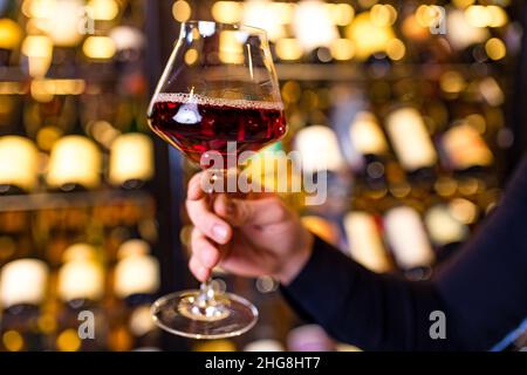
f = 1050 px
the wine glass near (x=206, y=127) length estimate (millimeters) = 224
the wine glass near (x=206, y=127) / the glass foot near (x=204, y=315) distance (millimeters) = 149
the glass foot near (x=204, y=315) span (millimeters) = 78
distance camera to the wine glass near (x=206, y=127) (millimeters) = 731
